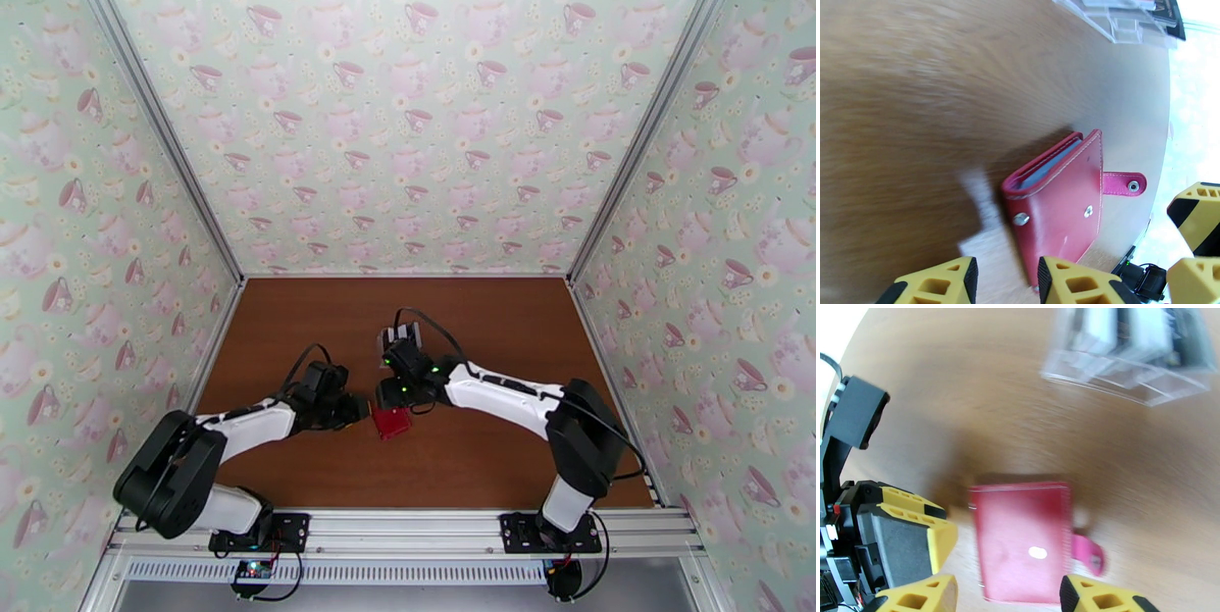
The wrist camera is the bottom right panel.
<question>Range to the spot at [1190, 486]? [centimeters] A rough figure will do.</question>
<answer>About 13 cm</answer>
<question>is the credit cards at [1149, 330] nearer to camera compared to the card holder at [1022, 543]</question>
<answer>Yes</answer>
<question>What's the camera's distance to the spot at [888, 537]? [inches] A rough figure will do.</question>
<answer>About 4 in</answer>
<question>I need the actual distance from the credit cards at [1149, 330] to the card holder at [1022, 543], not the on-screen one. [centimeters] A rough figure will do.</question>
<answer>About 18 cm</answer>
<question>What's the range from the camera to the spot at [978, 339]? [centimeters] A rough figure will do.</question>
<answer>About 18 cm</answer>
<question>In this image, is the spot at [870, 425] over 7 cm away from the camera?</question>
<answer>Yes</answer>
